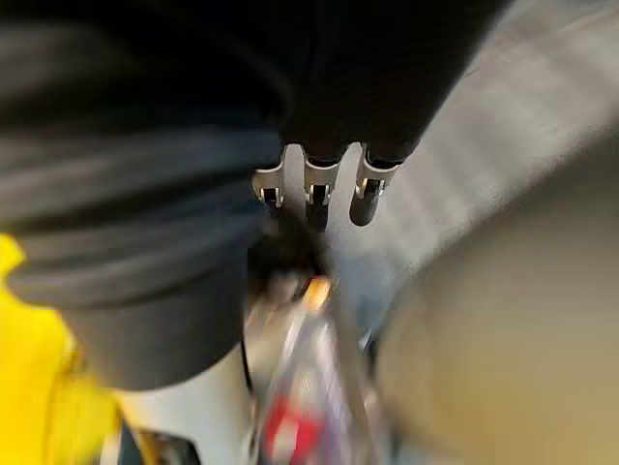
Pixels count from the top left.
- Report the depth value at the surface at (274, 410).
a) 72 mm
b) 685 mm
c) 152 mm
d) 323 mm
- d) 323 mm
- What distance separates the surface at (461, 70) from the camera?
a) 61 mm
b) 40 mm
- a) 61 mm
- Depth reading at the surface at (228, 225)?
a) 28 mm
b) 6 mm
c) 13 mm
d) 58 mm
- d) 58 mm
